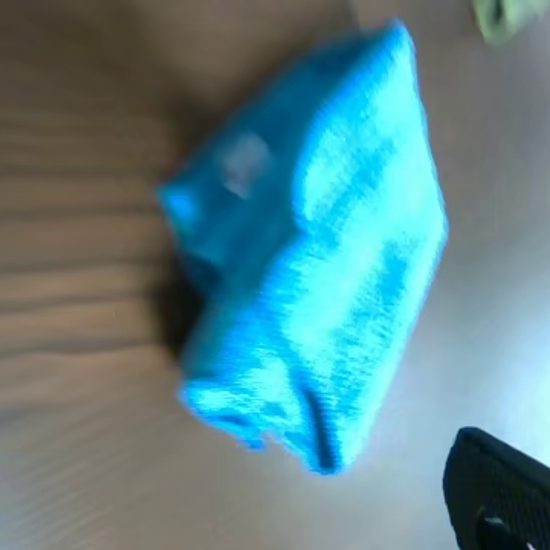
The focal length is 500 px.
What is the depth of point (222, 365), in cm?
15.1
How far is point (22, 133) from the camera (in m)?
0.14
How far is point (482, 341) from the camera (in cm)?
42.4
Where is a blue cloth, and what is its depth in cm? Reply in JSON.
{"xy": [304, 207], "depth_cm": 16.5}
